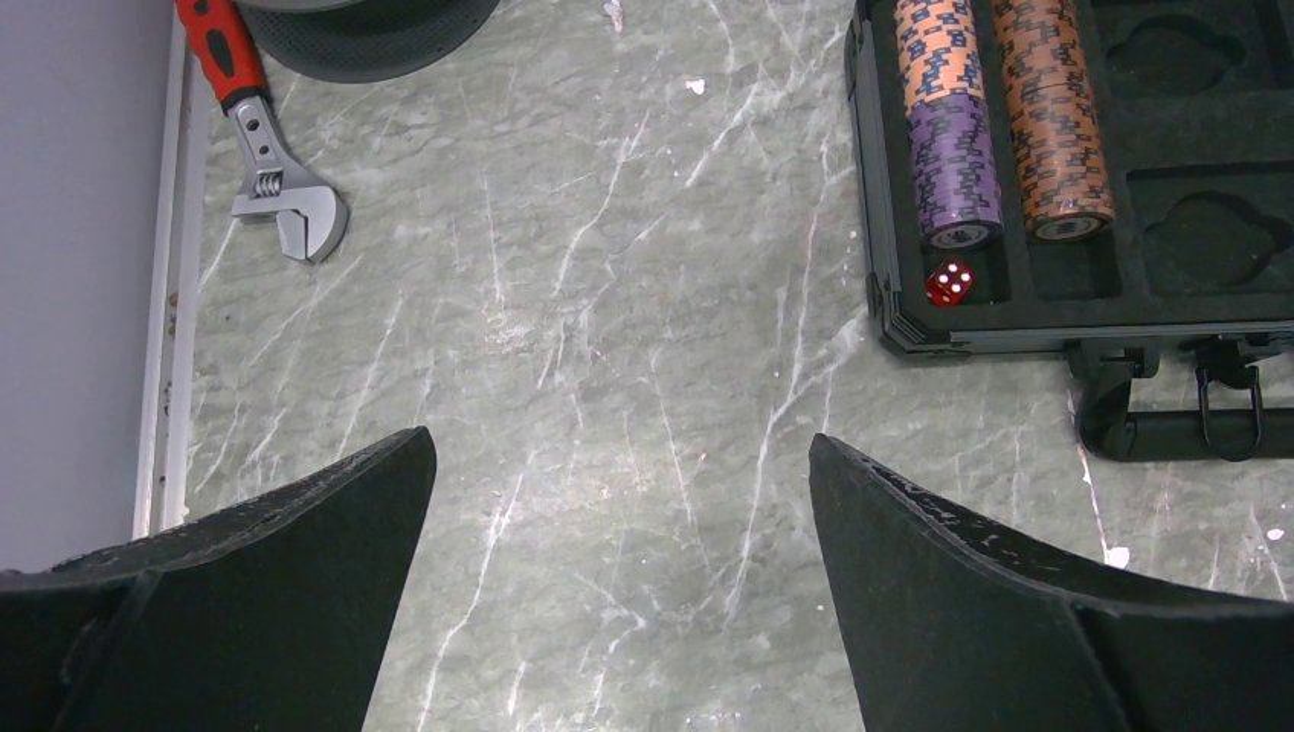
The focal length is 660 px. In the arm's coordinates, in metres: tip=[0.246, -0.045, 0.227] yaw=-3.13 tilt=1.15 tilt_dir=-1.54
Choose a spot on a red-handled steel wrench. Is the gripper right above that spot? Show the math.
Red-handled steel wrench: pixel (284, 194)
Spot straight below the gripper: (654, 504)
Offset right in the picture ≈ -0.227 m
Offset up in the picture ≈ 0.185 m
Picture right, in the arm's axes = (cos(yaw), sin(yaw)) = (cos(-3.13), sin(-3.13)) = (-1.000, -0.012)
Picture up, in the arm's axes = (-sin(yaw), cos(yaw)) = (0.012, -1.000)
Move = offset right · picture right + offset up · picture up = -0.227 · (-1.000, -0.012) + 0.185 · (0.012, -1.000) = (0.229, -0.182) m
Target = tip + move = (0.246, -0.045) + (0.229, -0.182) = (0.475, -0.227) m
Length of the move = √(0.229² + (-0.182)²) = 0.293 m
Lined up (within 0.02 m)? 0.293 ≥ 0.02, so no
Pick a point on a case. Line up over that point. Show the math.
Case: pixel (1174, 282)
Spot straight below the gripper: (654, 504)
Offset right in the picture ≈ 0.259 m
Offset up in the picture ≈ 0.105 m
Picture right, in the arm's axes = (cos(yaw), sin(yaw)) = (cos(-3.13), sin(-3.13)) = (-1.000, -0.012)
Picture up, in the arm's axes = (-sin(yaw), cos(yaw)) = (0.012, -1.000)
Move = offset right · picture right + offset up · picture up = 0.259 · (-1.000, -0.012) + 0.105 · (0.012, -1.000) = (-0.258, -0.108) m
Target = tip + move = (0.246, -0.045) + (-0.258, -0.108) = (-0.012, -0.153) m
Length of the move = √((-0.258)² + (-0.108)²) = 0.280 m
Lined up before the move (within 0.02 m)? 0.280 ≥ 0.02, so no
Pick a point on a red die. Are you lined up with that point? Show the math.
Red die: pixel (949, 282)
Spot straight below the gripper: (654, 504)
Offset right in the picture ≈ 0.150 m
Offset up in the picture ≈ 0.106 m
Picture right, in the arm's axes = (cos(yaw), sin(yaw)) = (cos(-3.13), sin(-3.13)) = (-1.000, -0.012)
Picture up, in the arm's axes = (-sin(yaw), cos(yaw)) = (0.012, -1.000)
Move = offset right · picture right + offset up · picture up = 0.150 · (-1.000, -0.012) + 0.106 · (0.012, -1.000) = (-0.149, -0.108) m
Target = tip + move = (0.246, -0.045) + (-0.149, -0.108) = (0.097, -0.153) m
Length of the move = √((-0.149)² + (-0.108)²) = 0.184 m
Lined up (within 0.02 m)? 0.184 ≥ 0.02, so no
